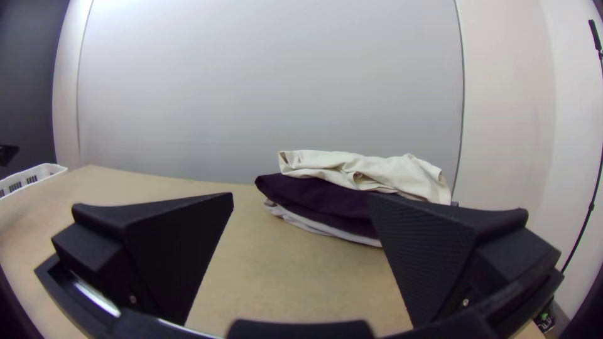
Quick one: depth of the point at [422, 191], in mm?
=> 281 mm
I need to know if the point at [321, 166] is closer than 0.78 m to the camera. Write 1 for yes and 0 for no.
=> 1
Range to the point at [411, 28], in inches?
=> 23.5 in
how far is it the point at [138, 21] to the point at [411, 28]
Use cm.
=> 107.9 cm
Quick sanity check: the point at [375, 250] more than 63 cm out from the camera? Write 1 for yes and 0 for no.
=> 0
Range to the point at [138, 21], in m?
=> 0.607 m
